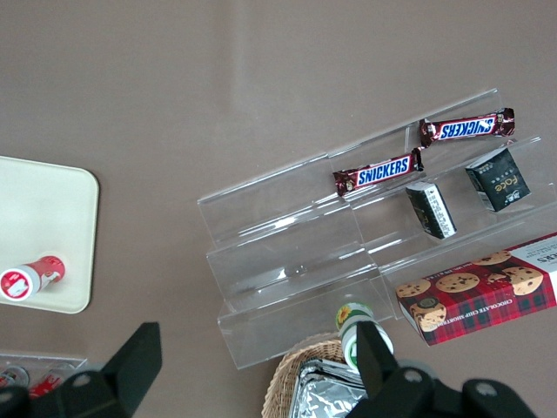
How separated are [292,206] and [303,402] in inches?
11.96

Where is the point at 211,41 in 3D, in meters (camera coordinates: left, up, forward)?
(0.115, 0.263, 0.553)

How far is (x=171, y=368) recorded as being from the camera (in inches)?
24.55

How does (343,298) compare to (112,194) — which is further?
(112,194)

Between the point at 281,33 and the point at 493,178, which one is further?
the point at 281,33

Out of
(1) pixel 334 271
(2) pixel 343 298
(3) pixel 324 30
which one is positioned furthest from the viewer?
(3) pixel 324 30

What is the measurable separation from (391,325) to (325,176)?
0.286 metres

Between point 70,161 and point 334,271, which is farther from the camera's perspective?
point 70,161

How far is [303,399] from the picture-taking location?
20.87 inches

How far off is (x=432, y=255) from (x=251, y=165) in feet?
1.033

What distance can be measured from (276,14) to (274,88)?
0.366ft

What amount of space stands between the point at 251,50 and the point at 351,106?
0.184m

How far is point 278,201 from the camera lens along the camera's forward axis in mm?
580

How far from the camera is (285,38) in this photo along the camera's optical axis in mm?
550

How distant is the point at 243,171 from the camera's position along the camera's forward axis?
575 millimetres

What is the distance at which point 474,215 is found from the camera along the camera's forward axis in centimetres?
57.1

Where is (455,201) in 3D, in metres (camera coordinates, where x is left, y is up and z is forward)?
(-0.284, 0.008, 0.573)

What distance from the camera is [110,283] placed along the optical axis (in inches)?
23.72

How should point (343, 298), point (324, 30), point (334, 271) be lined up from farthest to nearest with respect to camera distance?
point (324, 30), point (334, 271), point (343, 298)

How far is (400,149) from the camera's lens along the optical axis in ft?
1.856

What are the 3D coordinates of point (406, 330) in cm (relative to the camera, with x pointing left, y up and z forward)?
(-21.6, -21.8, 60.8)

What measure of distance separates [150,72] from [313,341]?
0.500 meters

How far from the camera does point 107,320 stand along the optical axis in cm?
61.1
